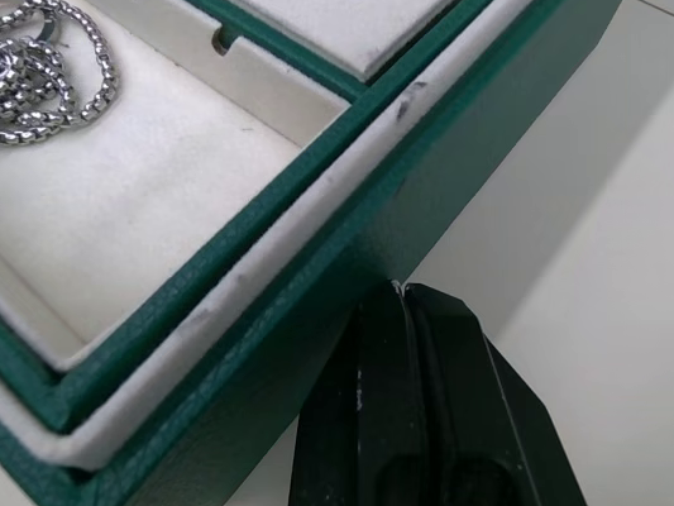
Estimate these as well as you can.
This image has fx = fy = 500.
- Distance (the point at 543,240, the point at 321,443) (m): 0.088
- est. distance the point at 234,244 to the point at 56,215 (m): 0.090
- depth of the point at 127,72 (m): 0.145
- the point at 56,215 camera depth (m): 0.132
